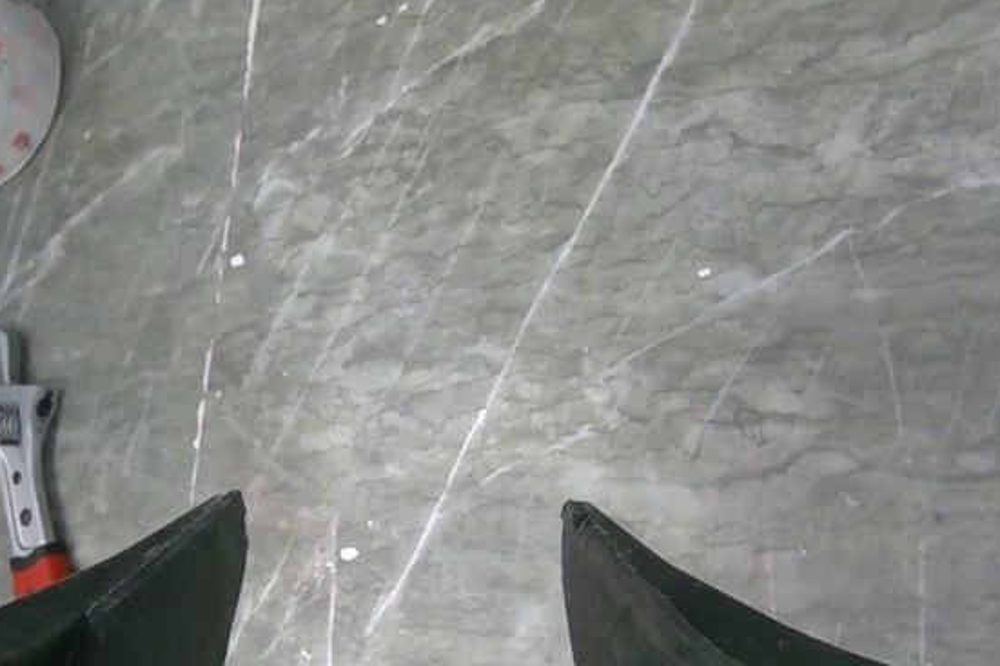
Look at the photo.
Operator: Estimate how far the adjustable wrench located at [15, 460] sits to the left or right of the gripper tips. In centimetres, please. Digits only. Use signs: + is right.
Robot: -20
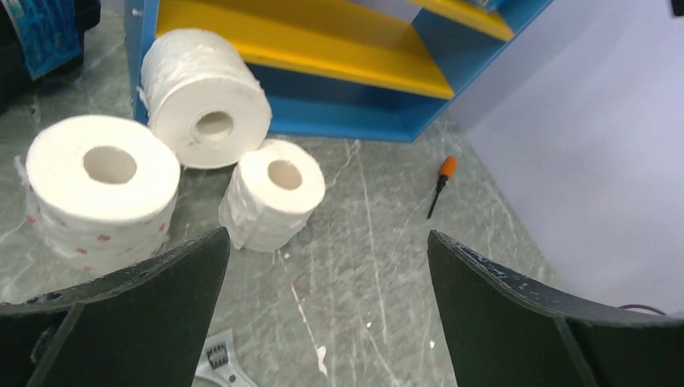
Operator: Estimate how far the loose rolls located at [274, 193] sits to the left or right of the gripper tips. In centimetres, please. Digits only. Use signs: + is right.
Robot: -7
